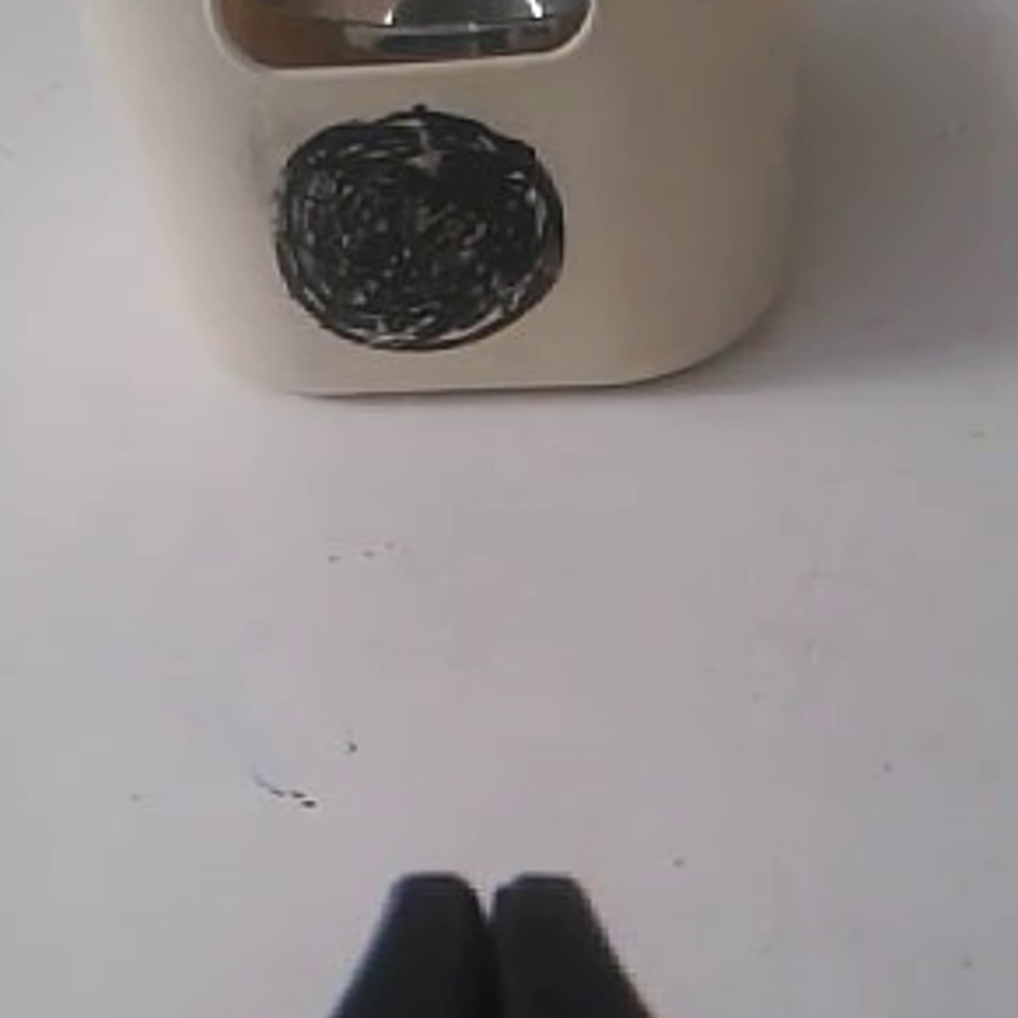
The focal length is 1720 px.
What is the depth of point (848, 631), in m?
0.350
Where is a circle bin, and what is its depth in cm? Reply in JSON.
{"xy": [449, 201], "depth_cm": 38.5}
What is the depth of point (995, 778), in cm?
31.5
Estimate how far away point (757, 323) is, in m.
0.443
